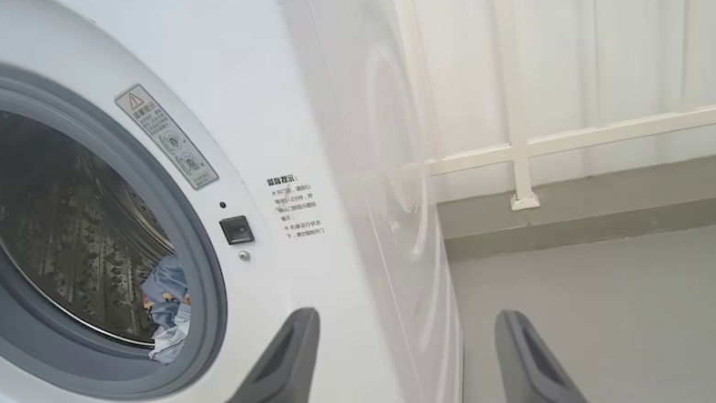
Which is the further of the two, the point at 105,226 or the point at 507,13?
the point at 507,13

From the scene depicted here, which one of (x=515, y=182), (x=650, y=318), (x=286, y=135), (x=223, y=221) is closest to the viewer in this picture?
(x=286, y=135)

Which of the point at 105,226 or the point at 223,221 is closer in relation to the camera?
the point at 223,221

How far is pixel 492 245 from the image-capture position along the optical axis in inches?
45.95

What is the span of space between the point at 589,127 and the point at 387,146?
3.164 ft

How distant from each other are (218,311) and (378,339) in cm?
15.1

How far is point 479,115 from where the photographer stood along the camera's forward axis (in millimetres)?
1253

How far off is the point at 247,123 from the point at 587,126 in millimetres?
1136

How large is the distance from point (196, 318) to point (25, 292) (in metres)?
0.282

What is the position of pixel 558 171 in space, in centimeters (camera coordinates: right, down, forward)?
(58.5, -8.9, 130.0)

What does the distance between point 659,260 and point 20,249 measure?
3.811 feet

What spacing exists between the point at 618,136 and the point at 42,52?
119.8cm

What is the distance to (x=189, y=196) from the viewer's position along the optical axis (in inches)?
14.33

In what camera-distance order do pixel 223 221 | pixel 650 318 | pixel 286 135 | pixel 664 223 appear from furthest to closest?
pixel 664 223, pixel 650 318, pixel 223 221, pixel 286 135

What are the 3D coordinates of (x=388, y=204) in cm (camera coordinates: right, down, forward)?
(2.8, 0.3, 42.8)

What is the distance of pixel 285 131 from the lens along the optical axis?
12.16 inches

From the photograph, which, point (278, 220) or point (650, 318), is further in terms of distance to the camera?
point (650, 318)

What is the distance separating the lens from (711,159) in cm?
117.8

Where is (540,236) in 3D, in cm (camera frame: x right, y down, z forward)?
(47.2, 8.9, 112.4)

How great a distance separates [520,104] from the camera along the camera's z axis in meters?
1.171

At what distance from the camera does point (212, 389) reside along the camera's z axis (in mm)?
445

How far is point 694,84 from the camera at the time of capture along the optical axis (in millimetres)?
1098

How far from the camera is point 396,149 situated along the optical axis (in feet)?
1.629
